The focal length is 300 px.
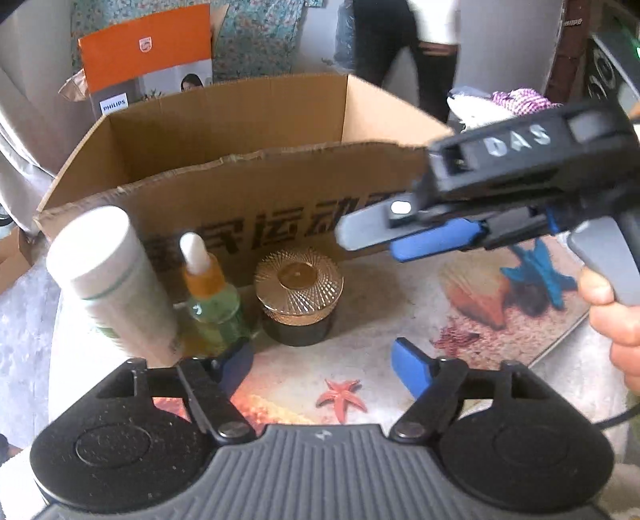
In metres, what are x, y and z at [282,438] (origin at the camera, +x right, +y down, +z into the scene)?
(-0.009, 0.036, 0.058)

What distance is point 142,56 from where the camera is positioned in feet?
2.08

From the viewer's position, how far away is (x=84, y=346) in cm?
18.9

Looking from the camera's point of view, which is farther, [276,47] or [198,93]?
[276,47]

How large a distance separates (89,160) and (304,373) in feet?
0.88

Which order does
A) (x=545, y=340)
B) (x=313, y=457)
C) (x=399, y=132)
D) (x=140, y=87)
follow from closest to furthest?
1. (x=313, y=457)
2. (x=545, y=340)
3. (x=399, y=132)
4. (x=140, y=87)

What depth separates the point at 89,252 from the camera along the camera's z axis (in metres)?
0.11

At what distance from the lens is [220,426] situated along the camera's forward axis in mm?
61

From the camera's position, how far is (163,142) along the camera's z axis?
0.31 metres

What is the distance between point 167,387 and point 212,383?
0.02m

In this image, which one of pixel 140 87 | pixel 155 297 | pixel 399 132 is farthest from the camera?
pixel 140 87

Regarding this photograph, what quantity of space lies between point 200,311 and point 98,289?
0.198 feet

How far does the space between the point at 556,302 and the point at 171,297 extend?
0.38 meters

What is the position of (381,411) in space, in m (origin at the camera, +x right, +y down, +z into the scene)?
(0.039, 0.092, 0.181)

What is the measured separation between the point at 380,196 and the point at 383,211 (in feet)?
0.26

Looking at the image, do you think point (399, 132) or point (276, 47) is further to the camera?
point (276, 47)

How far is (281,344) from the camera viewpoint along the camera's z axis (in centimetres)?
21.0

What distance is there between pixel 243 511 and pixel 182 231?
17.0cm

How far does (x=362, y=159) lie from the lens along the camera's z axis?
18.4 centimetres

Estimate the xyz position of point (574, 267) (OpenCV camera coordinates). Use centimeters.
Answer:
(33.5, -0.7, 29.0)

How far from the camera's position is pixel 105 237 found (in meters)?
0.12

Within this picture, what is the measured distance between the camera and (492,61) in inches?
64.16

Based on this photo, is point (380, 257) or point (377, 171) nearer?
point (377, 171)
